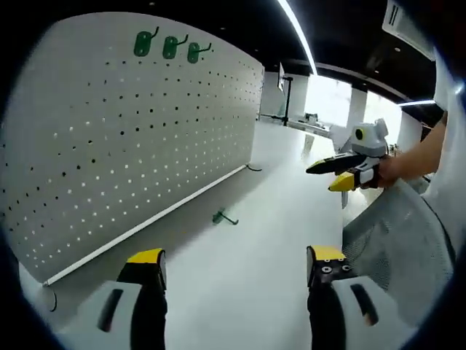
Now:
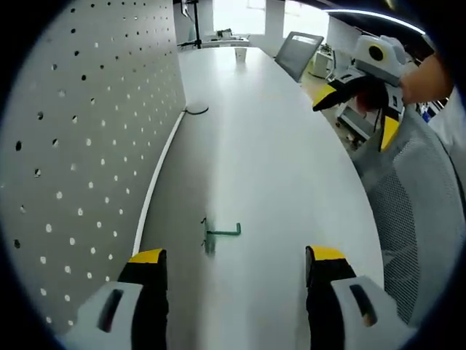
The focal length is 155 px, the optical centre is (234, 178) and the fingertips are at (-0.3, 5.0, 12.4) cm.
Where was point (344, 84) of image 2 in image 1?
[334, 159]
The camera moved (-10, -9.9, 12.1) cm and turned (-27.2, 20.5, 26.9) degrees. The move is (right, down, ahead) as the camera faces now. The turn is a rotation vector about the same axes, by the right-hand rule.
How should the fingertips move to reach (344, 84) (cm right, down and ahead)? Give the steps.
In image 1: (334, 159)
Lens distortion: too large to triangulate
Depth by eye: about 14.3 cm
Right of the camera: about 15.1 cm
Down from the camera: about -13.0 cm
From the fingertips = (right, down, depth) - fingertips = (15.1, -13.0, 14.3) - (-0.3, 5.0, 12.4) = (15.4, -18.0, 1.9) cm
Between the fingers? no
